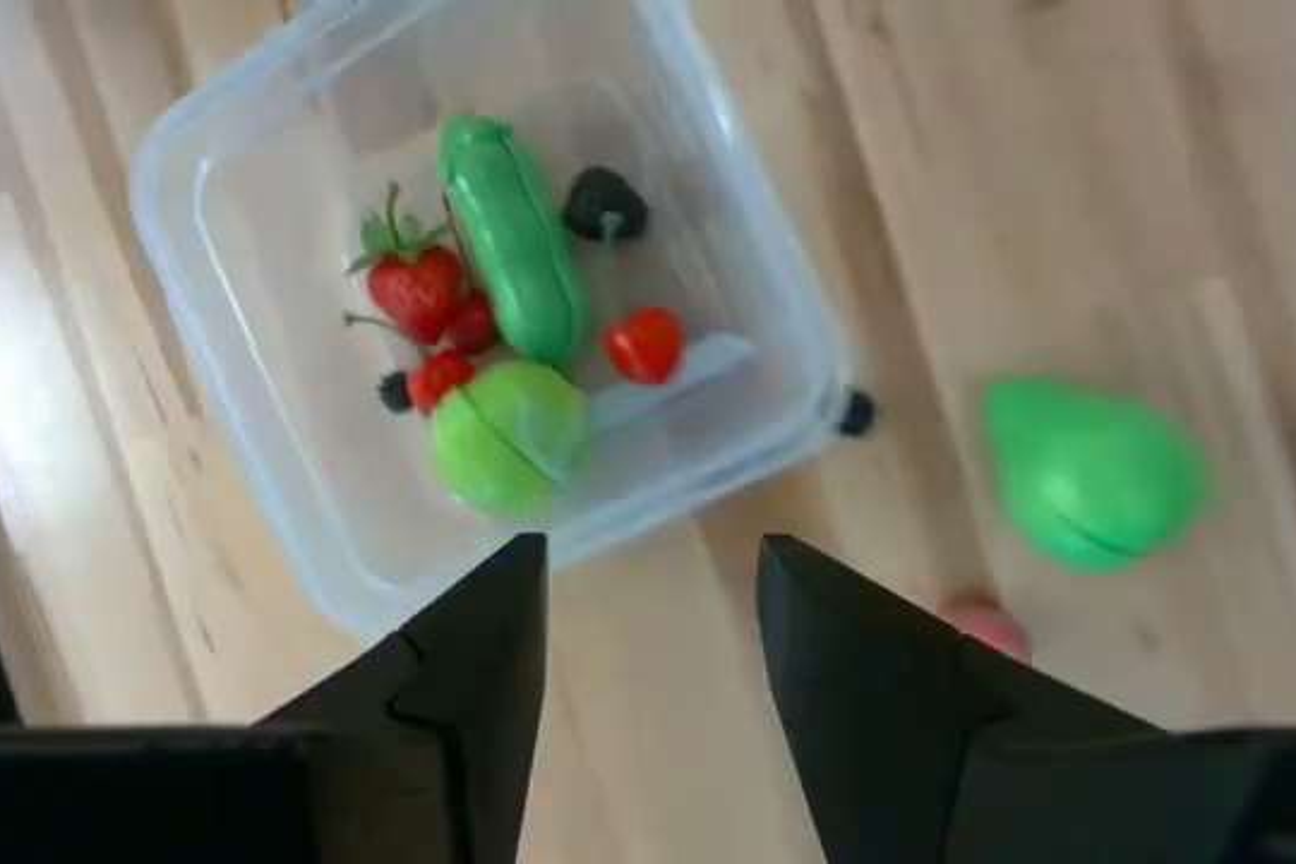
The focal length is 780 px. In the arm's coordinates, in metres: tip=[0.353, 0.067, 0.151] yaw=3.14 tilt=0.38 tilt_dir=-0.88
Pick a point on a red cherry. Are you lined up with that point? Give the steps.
Red cherry: pixel (442, 373)
Going straight down, the gripper lands at: (744, 469)
Error right in the image ≈ -0.096 m
Error up in the image ≈ 0.032 m
Image right, in the arm's axes = (cos(yaw), sin(yaw)) = (cos(3.14), sin(3.14)) = (-1.000, 0.002)
Image up, in the arm's axes = (-sin(yaw), cos(yaw)) = (-0.002, -1.000)
Move = error right × image right + error up × image up = -0.096 × (-1.000, 0.002) + 0.032 × (-0.002, -1.000) = (0.096, -0.032) m
New position = tip + move = (0.353, 0.067) + (0.096, -0.032) = (0.449, 0.035) m
Length of the move = √(0.096² + (-0.032)²) = 0.101 m
Lined up (within 0.02 m)? 0.101 ≥ 0.02, so no
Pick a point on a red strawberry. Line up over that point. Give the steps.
Red strawberry: pixel (471, 332)
Going straight down, the gripper lands at: (744, 469)
Error right in the image ≈ -0.089 m
Error up in the image ≈ 0.046 m
Image right, in the arm's axes = (cos(yaw), sin(yaw)) = (cos(3.14), sin(3.14)) = (-1.000, 0.002)
Image up, in the arm's axes = (-sin(yaw), cos(yaw)) = (-0.002, -1.000)
Move = error right × image right + error up × image up = -0.089 × (-1.000, 0.002) + 0.046 × (-0.002, -1.000) = (0.089, -0.046) m
New position = tip + move = (0.353, 0.067) + (0.089, -0.046) = (0.442, 0.021) m
Length of the move = √(0.089² + (-0.046)²) = 0.100 m
Already lined up (within 0.02 m)? 0.100 ≥ 0.02, so no
